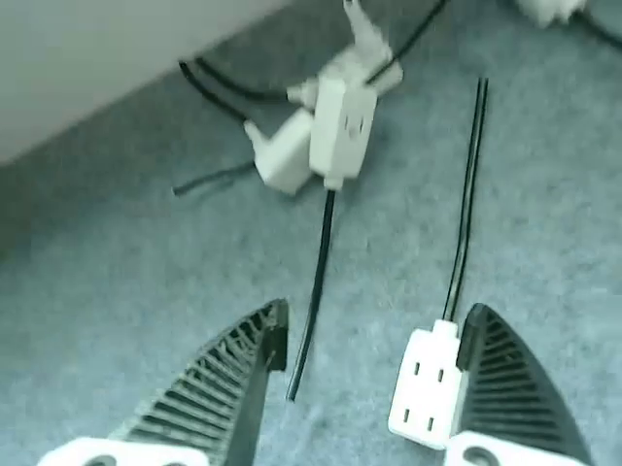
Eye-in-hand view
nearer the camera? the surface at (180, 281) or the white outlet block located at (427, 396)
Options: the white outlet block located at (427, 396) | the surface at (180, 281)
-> the white outlet block located at (427, 396)
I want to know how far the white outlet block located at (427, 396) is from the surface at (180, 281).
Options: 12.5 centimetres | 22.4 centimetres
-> 22.4 centimetres
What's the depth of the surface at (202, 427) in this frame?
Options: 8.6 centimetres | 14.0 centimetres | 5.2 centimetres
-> 8.6 centimetres
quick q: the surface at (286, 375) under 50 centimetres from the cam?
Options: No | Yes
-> Yes
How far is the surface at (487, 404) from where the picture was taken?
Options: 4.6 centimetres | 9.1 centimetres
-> 9.1 centimetres
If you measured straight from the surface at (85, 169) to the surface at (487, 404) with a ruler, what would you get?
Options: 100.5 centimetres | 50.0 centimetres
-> 50.0 centimetres
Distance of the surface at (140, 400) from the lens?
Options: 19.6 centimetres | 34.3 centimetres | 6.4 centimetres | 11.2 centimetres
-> 34.3 centimetres
